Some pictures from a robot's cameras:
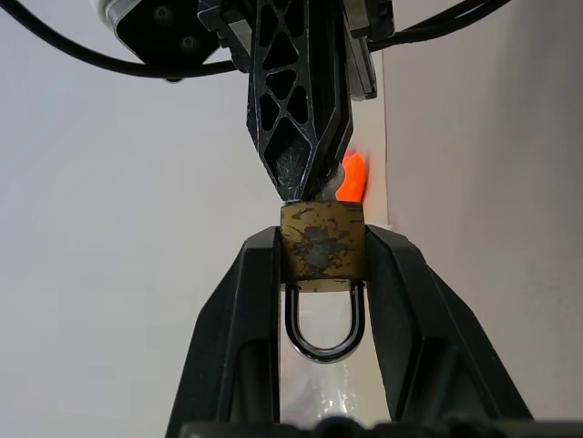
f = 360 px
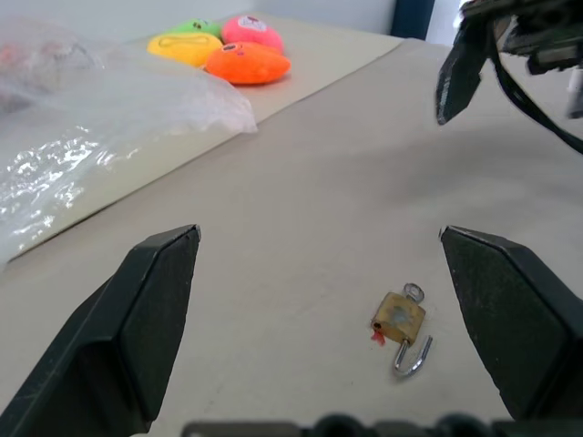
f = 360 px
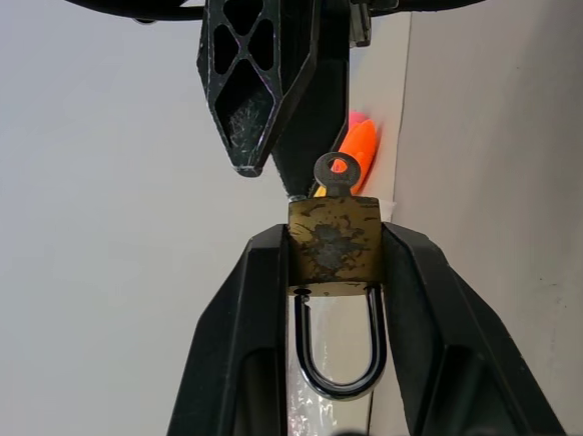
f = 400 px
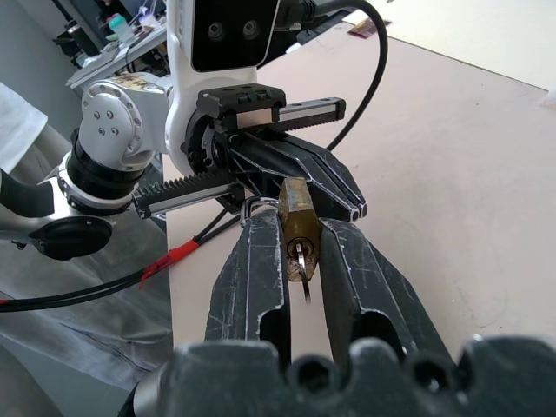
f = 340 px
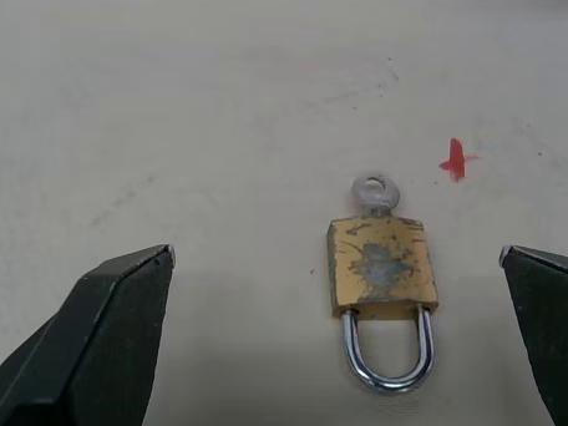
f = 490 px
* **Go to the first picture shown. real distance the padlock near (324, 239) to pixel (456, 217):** 205mm
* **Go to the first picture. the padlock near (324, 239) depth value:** 93mm
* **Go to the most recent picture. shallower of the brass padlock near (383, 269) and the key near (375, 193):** The brass padlock
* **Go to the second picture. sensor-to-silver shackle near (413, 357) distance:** 184mm
